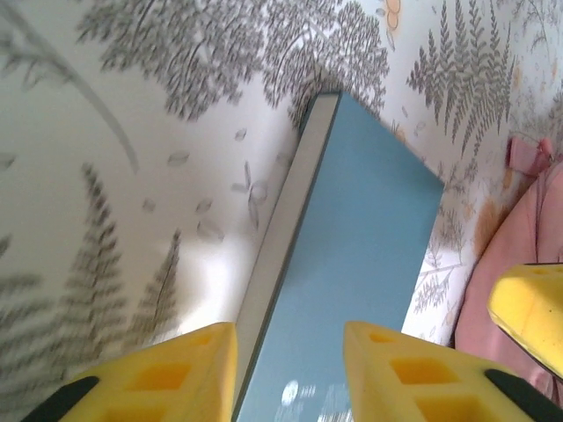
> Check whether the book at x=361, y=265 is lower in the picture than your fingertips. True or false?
False.
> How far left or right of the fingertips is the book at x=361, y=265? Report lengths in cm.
2.7 centimeters right, more or less.
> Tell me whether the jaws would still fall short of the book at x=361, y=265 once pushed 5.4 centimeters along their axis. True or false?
False
